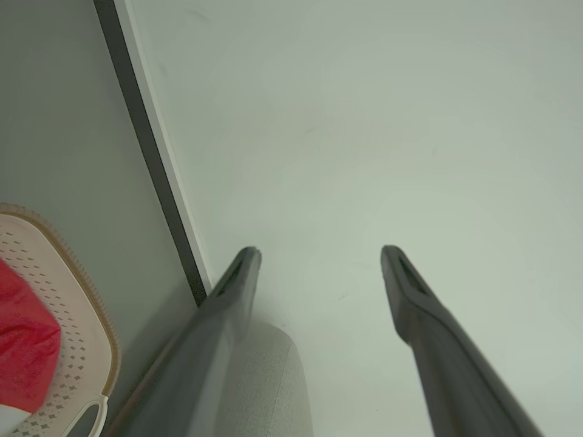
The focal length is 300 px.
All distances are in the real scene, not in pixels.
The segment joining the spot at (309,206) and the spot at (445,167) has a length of 27.3 centimeters.
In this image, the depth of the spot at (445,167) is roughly 52.2 centimeters.
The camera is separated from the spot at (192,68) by 53.8 centimeters.
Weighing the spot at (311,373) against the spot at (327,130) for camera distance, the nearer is the spot at (327,130).
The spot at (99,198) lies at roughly 53.8 centimeters from the camera.
